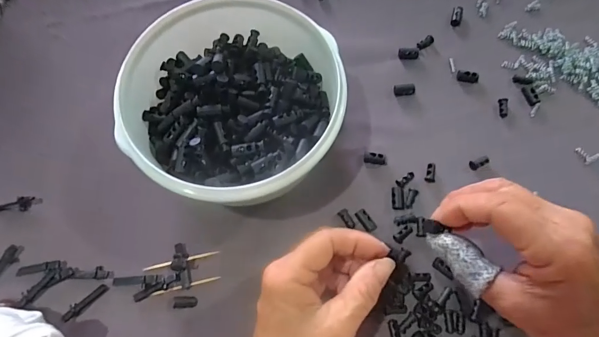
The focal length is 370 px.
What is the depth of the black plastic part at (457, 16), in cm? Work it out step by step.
Endpoints: (459, 6), (454, 27)
True span ≈ 2.2 cm
Span in pixels = √((459 − 454)² + (27 − 6)²) = 22 px
Distance from the camera = focal length × true span / span in pixels = 370 × 2.2 / 22 = 37.0 cm
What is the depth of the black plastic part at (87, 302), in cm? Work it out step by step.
Endpoints: (62, 320), (106, 284)
True span ≈ 4.4 cm
Span in pixels = √((106 − 62)² + (320 − 284)²) = 57 px
Distance from the camera = focal length × true span / span in pixels = 370 × 4.4 / 57 = 28.6 cm
